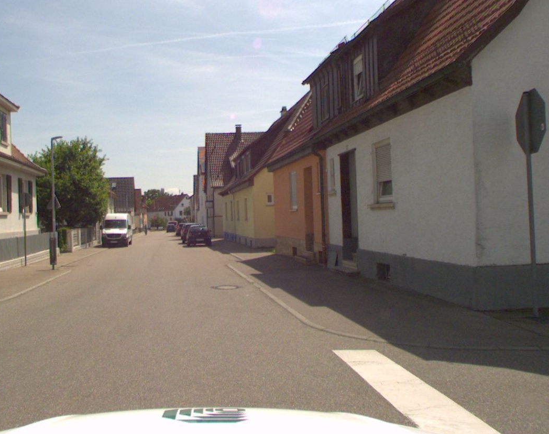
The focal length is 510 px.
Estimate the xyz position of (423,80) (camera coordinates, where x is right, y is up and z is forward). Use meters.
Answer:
(2.37, 2.23, 8.88)

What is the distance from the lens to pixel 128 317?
8038 mm

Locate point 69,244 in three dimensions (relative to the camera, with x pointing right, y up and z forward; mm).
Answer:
(-12933, -1701, 30195)

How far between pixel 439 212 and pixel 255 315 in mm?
3726

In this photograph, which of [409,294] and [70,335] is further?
[409,294]

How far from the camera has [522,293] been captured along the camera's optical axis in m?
8.52

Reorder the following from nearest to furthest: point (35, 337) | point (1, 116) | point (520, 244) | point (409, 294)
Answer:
point (35, 337)
point (520, 244)
point (409, 294)
point (1, 116)

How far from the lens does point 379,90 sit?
1203 cm

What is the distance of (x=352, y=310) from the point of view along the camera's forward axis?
8.65 metres

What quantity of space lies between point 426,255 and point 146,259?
14.8 metres

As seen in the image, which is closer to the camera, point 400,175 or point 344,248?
point 400,175

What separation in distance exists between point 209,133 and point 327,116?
39.8 meters

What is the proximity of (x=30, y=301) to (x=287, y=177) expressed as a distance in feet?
39.0

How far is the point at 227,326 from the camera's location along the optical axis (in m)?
7.51

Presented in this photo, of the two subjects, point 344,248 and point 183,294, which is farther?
point 344,248

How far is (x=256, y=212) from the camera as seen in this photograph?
28.2 m

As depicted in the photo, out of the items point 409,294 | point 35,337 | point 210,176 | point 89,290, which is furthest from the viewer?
point 210,176

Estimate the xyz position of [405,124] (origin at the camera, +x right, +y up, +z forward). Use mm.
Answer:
(2463, 1781, 10449)

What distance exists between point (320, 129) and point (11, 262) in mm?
12463

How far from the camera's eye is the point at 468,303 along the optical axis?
28.1 ft

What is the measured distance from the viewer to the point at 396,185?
11.0 m

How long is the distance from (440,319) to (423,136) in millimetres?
3568

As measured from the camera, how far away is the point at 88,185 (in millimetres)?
34442
